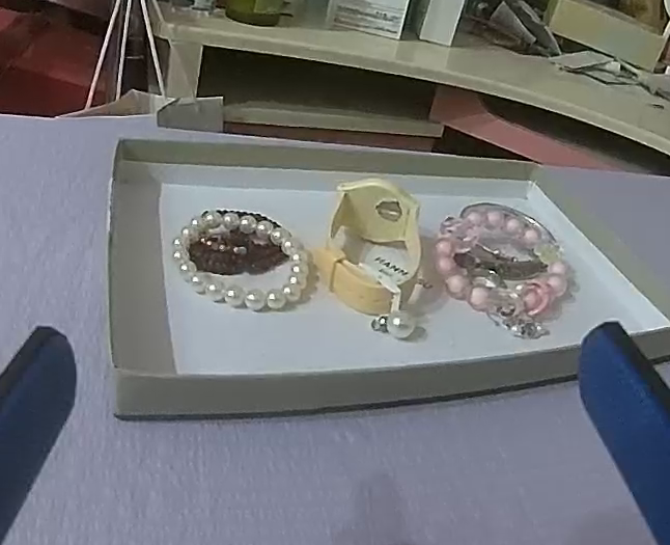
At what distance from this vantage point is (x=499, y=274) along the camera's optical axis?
1.200 ft

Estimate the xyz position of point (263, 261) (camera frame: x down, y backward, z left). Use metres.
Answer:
(-0.006, -0.333, 0.037)

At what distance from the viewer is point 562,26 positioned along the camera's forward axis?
97.0 centimetres

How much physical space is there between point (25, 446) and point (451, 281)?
279mm

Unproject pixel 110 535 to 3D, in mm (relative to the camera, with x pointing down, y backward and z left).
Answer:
(90, -192, 73)

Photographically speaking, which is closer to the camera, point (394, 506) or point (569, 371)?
point (394, 506)

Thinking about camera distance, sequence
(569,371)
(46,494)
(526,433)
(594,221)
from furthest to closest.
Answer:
(594,221) > (569,371) > (526,433) > (46,494)

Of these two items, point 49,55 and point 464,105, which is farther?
point 464,105

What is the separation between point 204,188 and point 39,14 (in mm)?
558

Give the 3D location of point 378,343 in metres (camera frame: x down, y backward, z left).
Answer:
(0.034, -0.303, -0.020)

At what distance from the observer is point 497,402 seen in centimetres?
28.3

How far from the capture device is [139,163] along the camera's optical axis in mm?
366

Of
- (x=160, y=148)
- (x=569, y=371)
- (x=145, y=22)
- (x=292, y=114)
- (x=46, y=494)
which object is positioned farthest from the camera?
(x=292, y=114)

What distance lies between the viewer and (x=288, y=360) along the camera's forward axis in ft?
0.919

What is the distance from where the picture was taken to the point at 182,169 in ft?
1.238

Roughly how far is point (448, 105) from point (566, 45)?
12.99 inches

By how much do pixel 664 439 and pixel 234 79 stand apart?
2.527 ft

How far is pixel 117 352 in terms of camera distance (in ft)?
0.834

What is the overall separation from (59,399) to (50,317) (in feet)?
0.626

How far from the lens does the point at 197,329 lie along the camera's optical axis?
0.284 metres

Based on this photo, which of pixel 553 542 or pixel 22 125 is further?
pixel 22 125

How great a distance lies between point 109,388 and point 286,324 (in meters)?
0.091

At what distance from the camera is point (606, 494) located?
0.244m
